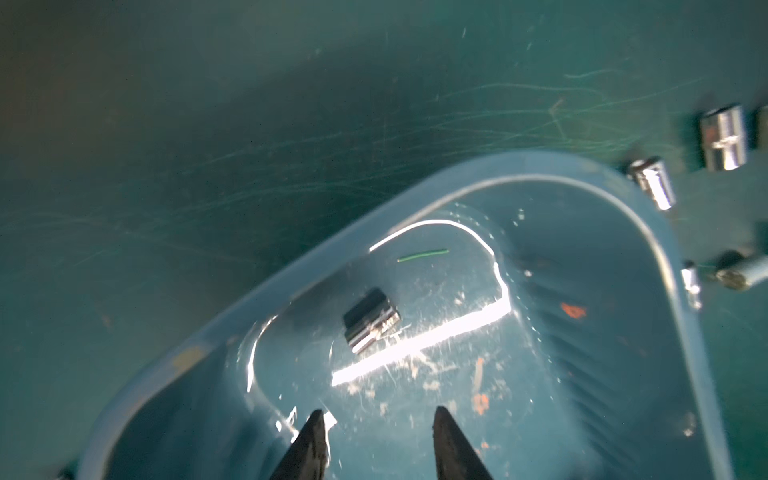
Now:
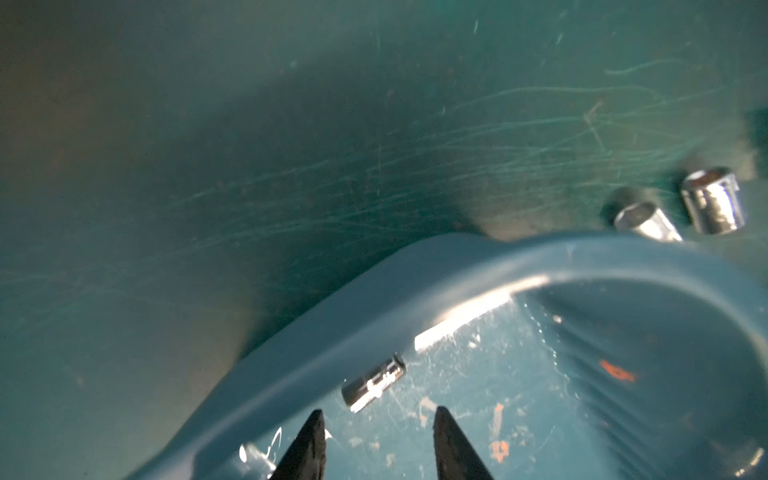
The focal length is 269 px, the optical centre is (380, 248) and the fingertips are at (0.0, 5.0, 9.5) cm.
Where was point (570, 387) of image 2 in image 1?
[541, 344]
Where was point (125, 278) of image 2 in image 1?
[159, 225]
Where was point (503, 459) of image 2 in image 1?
[483, 412]
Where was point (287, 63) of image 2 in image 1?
[312, 50]
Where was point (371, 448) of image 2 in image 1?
[367, 396]
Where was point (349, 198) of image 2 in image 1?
[358, 166]
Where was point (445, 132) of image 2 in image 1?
[438, 115]
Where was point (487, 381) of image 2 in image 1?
[470, 335]
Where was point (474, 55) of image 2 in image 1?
[462, 54]
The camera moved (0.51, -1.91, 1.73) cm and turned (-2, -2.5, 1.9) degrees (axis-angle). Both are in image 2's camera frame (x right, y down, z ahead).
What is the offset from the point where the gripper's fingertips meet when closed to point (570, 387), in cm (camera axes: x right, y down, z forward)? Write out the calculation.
Same point in image 1: (541, 344)
Lens distortion: small
Without the rotation = (541, 344) rotated by (2, 2.5, -1.9) degrees = (558, 330)
Disparity in y = 330 - 387 = -57 px
Pixels from centre = 330 - 248 = 82 px
Depth = (focal length * move down - pixels from centre * move ahead) / disparity = (269 * (-1.91) - 82 * 1.73) / (-57) = (-513.79 - 141.86) / (-57) = -655.65 / (-57) = 11.5 cm
Right of the camera ~ 8.1 cm
Down from the camera ~ 5.6 cm
From the fingertips = (right, down, depth) - fingertips = (8.1, 5.6, 11.5) - (0.0, 5.0, 9.5) = (8.1, 0.6, 2.0) cm
Between the fingers? no
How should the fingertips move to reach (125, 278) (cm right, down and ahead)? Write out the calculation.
Same point in image 1: (159, 225)
Lens distortion: small, but non-square pixels can throw off triangulation
Depth ~ 9.4 cm
Right of the camera = (x - centre x) * depth / focal length = (125 - 380) * 9.4 / 269 = -8.9 cm
Down from the camera = (y - centre y) * depth / focal length = (278 - 248) * 9.4 / 269 = 1.0 cm
From the fingertips = (right, down, depth) - fingertips = (-8.9, 1.0, 9.4) - (0.0, 5.0, 9.5) = (-8.9, -4.0, -0.1) cm
Between the fingers? no
